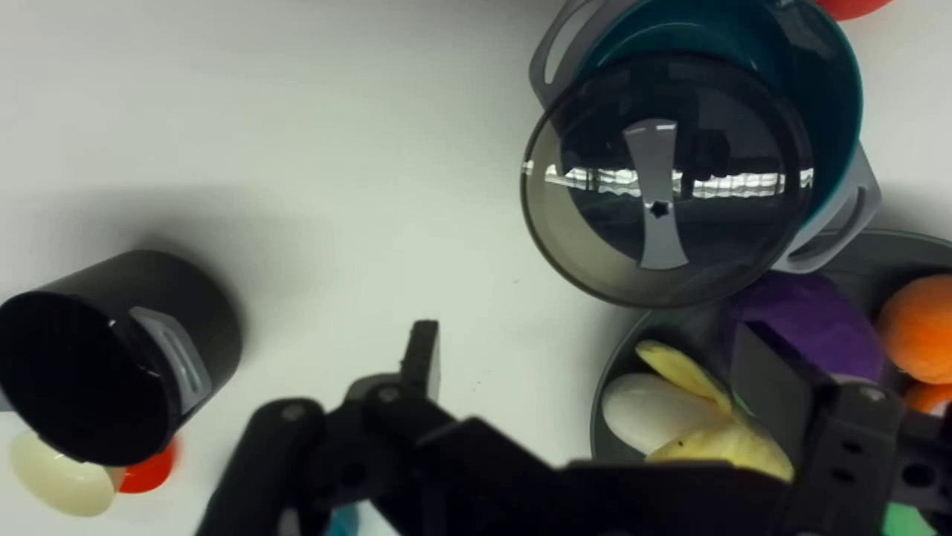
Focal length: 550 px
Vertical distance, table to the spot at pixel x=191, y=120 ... 0.0 centimetres
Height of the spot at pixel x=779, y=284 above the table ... 4.5 centimetres
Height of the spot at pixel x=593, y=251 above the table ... 8.5 centimetres
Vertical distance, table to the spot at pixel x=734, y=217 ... 9.5 centimetres
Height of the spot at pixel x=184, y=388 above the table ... 8.7 centimetres
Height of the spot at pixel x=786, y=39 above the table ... 6.7 centimetres
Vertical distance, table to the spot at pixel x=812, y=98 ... 6.7 centimetres
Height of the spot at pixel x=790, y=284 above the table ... 4.6 centimetres
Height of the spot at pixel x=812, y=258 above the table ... 8.5 centimetres
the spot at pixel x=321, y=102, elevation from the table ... 0.0 centimetres
